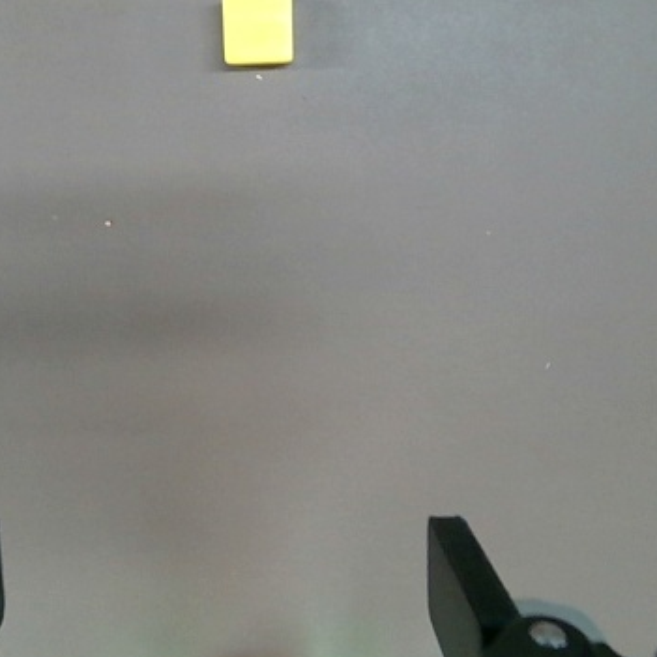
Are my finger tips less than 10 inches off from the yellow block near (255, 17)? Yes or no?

no

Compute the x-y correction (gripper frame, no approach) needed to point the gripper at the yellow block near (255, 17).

0.4 inches right and 7.8 inches up

